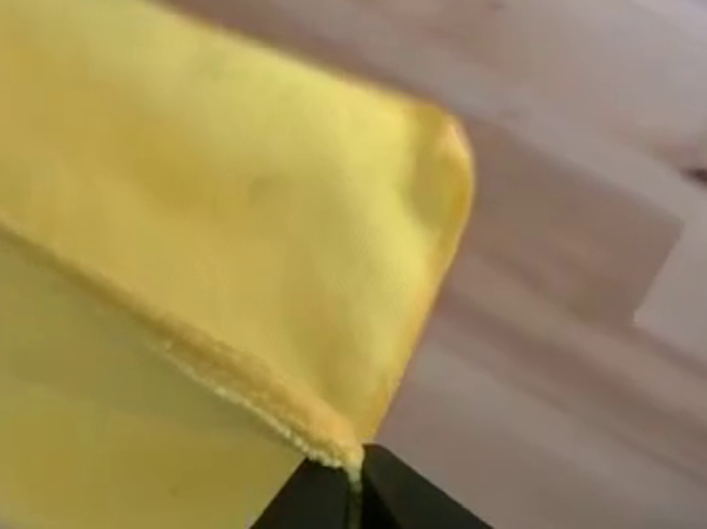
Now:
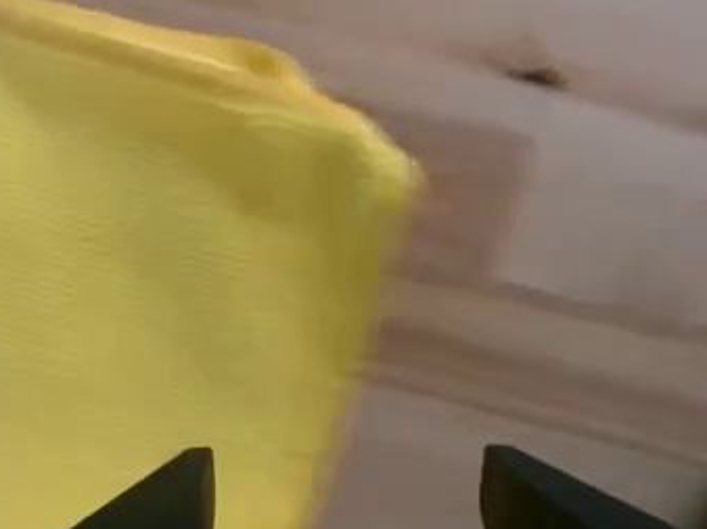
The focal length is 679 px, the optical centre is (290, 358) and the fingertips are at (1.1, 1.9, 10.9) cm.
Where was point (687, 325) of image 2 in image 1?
out of view
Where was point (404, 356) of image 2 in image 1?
[549, 369]
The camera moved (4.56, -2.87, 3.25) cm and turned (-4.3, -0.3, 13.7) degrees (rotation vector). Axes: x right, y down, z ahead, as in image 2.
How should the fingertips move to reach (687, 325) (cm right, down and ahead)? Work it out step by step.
Match in image 1: out of view, so can't triangulate
Estimated depth ≈ 16.2 cm
Right of the camera = (x - centre x) · depth / focal length = (687 - 290) · 16.2 / 679 = 9.5 cm
Down from the camera = (y - centre y) · depth / focal length = (325 - 358) · 16.2 / 679 = -0.8 cm
From the fingertips = (right, down, depth) - fingertips = (9.5, -0.8, 16.2) - (1.1, 1.9, 10.9) = (8.4, -2.7, 5.3) cm
Between the fingers? no
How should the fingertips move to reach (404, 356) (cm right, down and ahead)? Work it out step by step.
Match in image 1: (549, 369)
Lens distortion: small
Corrected for the turn = (549, 369) rotated by (4.3, 0.3, -13.7) degrees = (543, 256)
Parallax in x = 543 - 404 = 139 px
Pixels from centre = 543 - 290 = 253 px
Depth = (focal length · move right - pixels from centre · move ahead) / parallax = (679 · 4.56 - 253 · 3.25) / 139 = (3096.24 - 822.25) / 139 = 2273.99 / 139 = 16.4 cm
Right of the camera = (x - centre x) · depth / focal length = (404 - 290) · 16.4 / 679 = 2.8 cm
Down from the camera = (y - centre y) · depth / focal length = (356 - 358) · 16.4 / 679 = 0.0 cm
From the fingertips = (right, down, depth) - fingertips = (2.8, 0.0, 16.4) - (1.1, 1.9, 10.9) = (1.7, -1.9, 5.5) cm
Between the fingers? no
